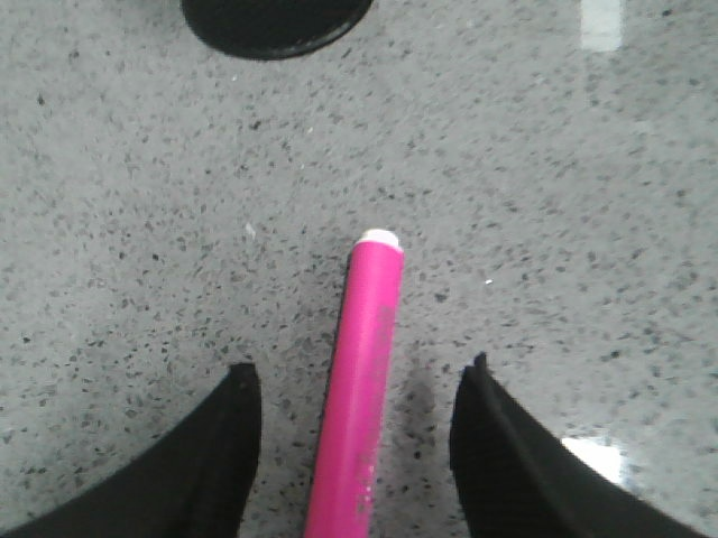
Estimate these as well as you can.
The surface at 643,416 has a depth from the camera of 147 mm.
In camera coordinates, the surface at 3,138 has a depth of 204 mm.
As for the surface at 90,355 and the surface at 130,517, the farther away is the surface at 90,355.
In camera coordinates, the surface at 432,393 has a depth of 155 mm.
Measured point to point, the surface at 130,517 and the surface at 187,84 are 174 mm apart.
Comparing the surface at 256,352 with the surface at 187,84, the nearer to the camera is the surface at 256,352.
